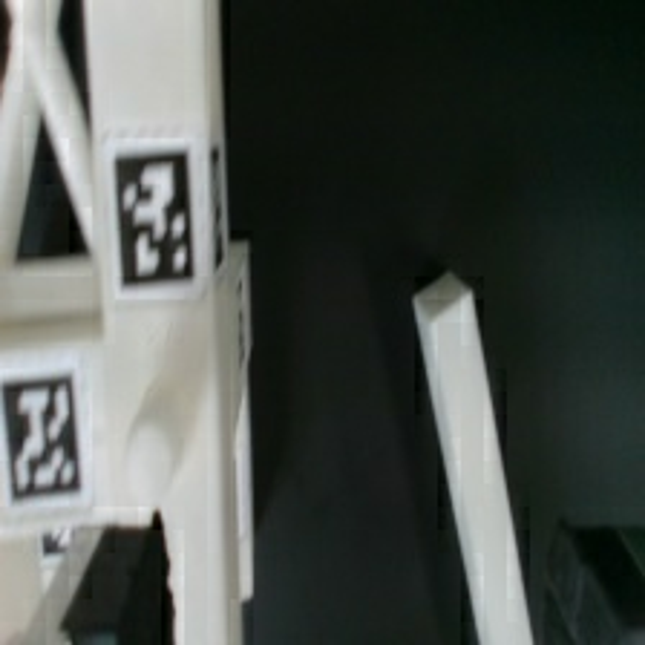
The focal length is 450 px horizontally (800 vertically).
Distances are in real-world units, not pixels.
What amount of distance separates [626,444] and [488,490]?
99 mm

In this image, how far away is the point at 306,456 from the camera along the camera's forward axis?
244 millimetres

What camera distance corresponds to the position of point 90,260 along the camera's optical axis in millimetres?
139

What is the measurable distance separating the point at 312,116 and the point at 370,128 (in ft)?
0.094

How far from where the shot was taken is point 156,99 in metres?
0.121

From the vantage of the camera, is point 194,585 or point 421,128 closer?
point 194,585

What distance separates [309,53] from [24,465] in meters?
0.151

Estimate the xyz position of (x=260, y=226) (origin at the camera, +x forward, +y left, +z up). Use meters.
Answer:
(0.227, 0.033, 0.026)

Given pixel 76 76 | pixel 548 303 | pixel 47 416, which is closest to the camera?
pixel 47 416

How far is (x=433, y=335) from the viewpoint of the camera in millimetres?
211

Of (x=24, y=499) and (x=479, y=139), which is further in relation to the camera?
(x=479, y=139)

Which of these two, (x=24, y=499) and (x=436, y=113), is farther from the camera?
(x=436, y=113)

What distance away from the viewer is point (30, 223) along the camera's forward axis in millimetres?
217

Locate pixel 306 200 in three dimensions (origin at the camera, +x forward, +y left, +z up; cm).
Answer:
(22.7, 1.0, 3.3)

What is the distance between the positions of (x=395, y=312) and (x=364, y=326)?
0.017 meters

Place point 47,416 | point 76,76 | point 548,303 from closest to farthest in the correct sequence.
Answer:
1. point 47,416
2. point 76,76
3. point 548,303

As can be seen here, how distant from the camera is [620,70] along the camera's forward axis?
0.233 metres

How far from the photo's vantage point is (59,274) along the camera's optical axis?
0.137 metres

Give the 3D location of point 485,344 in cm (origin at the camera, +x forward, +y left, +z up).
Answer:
(24.5, -8.5, -0.8)

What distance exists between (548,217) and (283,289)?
0.140 m

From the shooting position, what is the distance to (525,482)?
25.7 cm

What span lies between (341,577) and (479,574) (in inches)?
2.89

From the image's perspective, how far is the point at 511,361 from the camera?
0.247m
